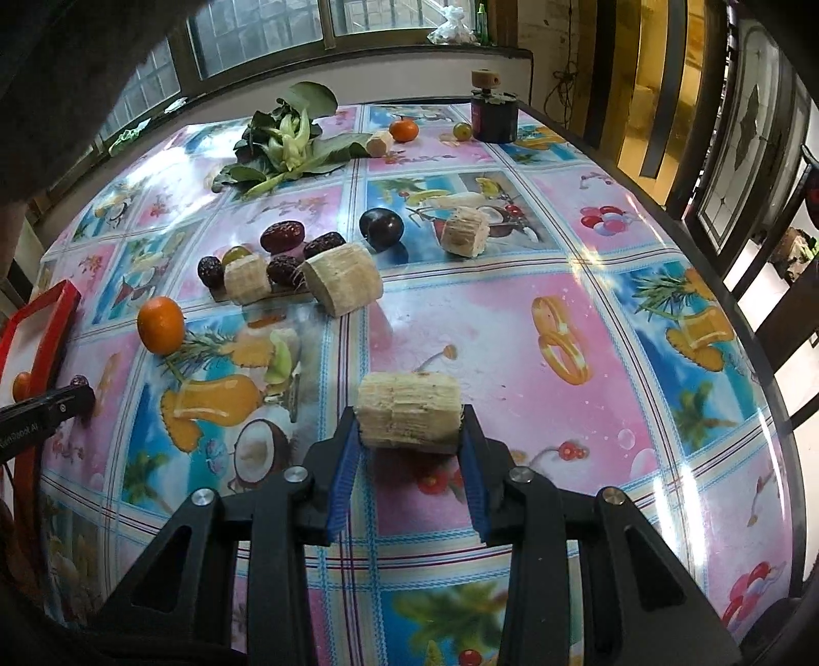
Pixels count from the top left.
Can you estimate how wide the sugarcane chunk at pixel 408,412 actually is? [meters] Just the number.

0.035

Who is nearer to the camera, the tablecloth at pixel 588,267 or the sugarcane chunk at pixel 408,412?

sugarcane chunk

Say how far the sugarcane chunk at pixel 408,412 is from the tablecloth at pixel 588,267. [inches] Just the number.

5.7

